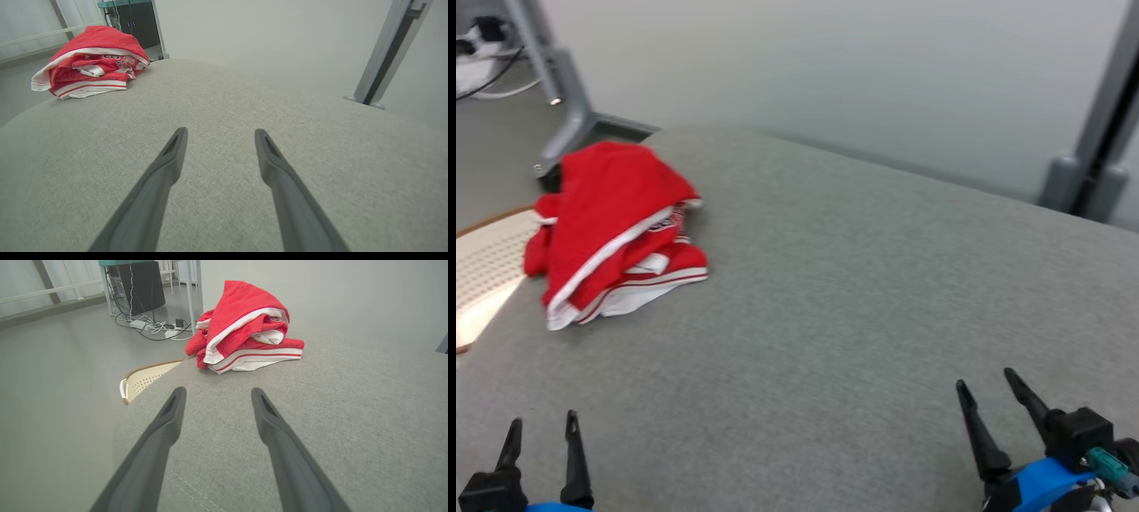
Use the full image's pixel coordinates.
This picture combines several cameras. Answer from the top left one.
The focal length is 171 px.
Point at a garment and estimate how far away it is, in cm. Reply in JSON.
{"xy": [91, 61], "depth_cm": 32.4}
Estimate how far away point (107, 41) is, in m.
0.350
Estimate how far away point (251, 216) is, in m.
0.141
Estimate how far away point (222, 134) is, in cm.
22.3
